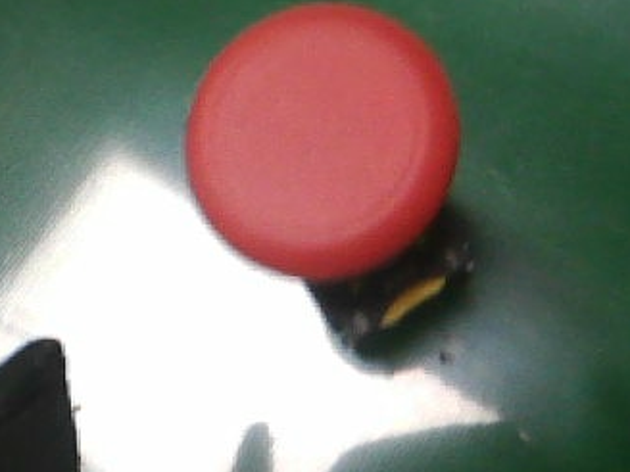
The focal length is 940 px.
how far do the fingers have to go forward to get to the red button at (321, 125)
Approx. 2.3 cm.

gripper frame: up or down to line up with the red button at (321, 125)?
Up.

